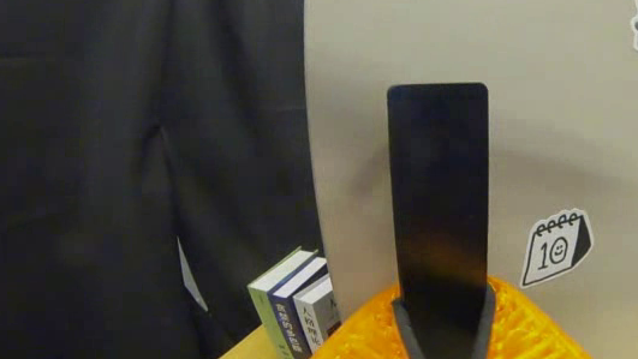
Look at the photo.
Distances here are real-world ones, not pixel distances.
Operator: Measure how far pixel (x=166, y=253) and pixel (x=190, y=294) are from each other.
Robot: 15.3 cm.
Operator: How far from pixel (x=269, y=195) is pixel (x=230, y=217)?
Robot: 13.7 cm.
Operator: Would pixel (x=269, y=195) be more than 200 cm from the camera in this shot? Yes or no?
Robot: No.
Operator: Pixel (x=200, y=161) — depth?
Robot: 91.5 cm.
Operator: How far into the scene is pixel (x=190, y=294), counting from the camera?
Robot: 99.5 cm.
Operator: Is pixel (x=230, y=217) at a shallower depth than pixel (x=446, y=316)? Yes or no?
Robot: No.
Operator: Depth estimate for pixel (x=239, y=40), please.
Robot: 81.6 cm.
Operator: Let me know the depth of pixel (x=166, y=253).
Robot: 93.2 cm.
